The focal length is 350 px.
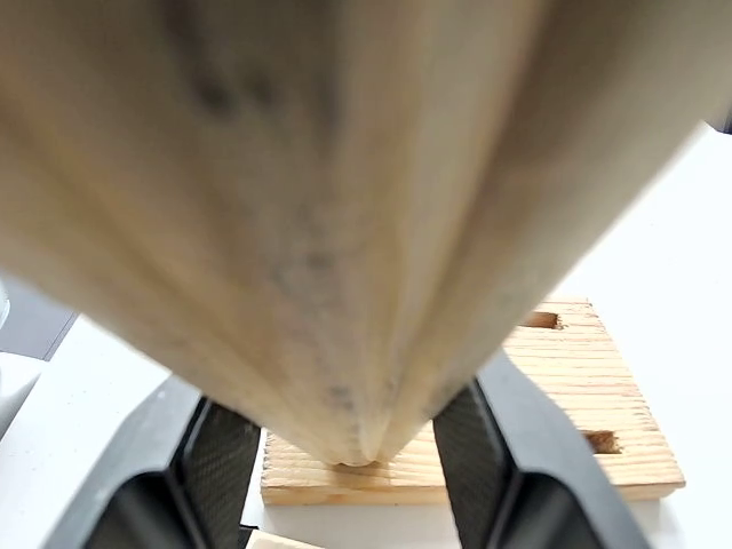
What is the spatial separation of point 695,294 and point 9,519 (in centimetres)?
44.9

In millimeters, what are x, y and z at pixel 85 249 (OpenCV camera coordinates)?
(-31, -5, 39)

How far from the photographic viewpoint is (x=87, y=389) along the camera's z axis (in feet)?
0.691

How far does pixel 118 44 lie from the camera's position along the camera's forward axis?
0.029 metres

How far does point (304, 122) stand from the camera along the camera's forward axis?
31 mm

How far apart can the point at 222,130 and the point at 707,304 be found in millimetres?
343

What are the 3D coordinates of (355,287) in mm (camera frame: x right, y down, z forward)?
(0, -1, 44)

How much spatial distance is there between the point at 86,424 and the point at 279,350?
0.702 feet

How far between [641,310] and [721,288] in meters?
0.074

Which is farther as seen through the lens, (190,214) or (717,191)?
(717,191)

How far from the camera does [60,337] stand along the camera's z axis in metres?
0.235

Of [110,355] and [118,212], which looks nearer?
[118,212]

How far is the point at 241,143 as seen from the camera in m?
0.033

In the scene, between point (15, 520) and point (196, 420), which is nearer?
point (196, 420)

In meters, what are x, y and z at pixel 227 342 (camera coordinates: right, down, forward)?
(-0.020, 0.007, 0.052)

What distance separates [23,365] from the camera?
0.722ft

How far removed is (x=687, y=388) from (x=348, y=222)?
0.274 meters

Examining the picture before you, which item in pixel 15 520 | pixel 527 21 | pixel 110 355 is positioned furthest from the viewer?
pixel 110 355

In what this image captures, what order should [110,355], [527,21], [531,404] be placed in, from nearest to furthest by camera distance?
1. [527,21]
2. [531,404]
3. [110,355]

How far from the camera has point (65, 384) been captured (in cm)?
21.3

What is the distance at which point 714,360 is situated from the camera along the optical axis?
0.221 m

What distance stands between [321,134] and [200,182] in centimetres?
1.3

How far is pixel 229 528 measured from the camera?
7.1cm
